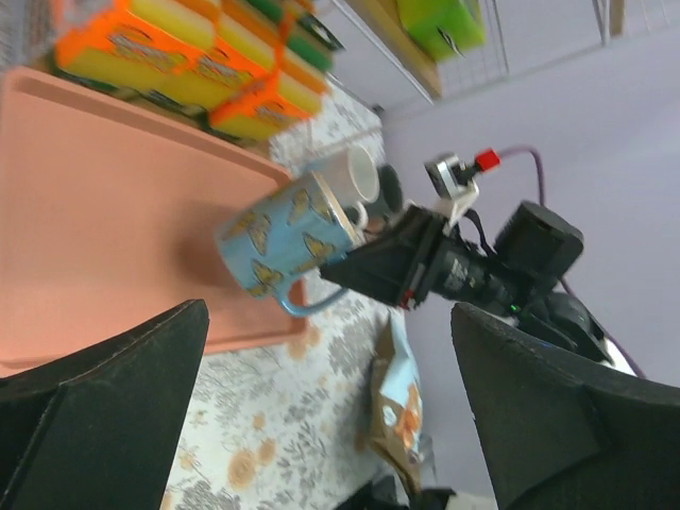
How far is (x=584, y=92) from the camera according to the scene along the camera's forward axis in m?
0.76

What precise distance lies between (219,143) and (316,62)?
0.14 m

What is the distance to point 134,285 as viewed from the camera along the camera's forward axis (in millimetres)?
370

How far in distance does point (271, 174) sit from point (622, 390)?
512 millimetres

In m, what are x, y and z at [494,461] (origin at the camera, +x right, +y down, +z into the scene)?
(0.043, 0.054, 0.110)

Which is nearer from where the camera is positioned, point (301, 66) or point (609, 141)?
point (301, 66)

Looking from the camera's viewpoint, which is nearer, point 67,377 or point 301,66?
point 67,377

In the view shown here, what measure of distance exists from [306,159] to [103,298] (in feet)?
1.33

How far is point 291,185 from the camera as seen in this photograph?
394 mm

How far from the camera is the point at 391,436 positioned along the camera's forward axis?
61.1 centimetres

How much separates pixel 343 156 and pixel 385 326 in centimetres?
32.0

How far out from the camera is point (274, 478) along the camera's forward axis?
19.58 inches

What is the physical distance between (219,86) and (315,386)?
0.41m

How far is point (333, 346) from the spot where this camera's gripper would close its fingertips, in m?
0.51

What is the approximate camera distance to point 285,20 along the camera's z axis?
39.8 cm

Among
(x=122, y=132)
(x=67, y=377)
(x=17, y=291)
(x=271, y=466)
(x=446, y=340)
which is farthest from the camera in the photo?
(x=446, y=340)

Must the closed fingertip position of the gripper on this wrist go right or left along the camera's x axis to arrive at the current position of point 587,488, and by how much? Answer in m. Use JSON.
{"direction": "right", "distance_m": 0.046}

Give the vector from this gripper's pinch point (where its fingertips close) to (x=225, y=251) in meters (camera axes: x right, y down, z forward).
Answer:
(-0.096, -0.025, 0.234)

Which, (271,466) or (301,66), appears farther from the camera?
(271,466)

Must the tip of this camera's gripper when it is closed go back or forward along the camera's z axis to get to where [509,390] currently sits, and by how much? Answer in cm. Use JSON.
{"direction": "back", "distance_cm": 4.9}

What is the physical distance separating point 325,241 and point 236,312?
0.16 meters

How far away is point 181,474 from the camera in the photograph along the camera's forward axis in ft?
1.30

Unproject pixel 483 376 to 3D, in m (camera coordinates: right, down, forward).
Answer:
(0.043, 0.033, 0.117)

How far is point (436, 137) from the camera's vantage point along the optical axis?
909 millimetres

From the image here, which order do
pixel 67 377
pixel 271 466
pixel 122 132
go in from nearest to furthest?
pixel 67 377 < pixel 122 132 < pixel 271 466

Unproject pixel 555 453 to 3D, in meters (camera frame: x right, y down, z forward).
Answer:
(0.043, 0.038, 0.080)

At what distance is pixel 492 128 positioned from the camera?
845 millimetres
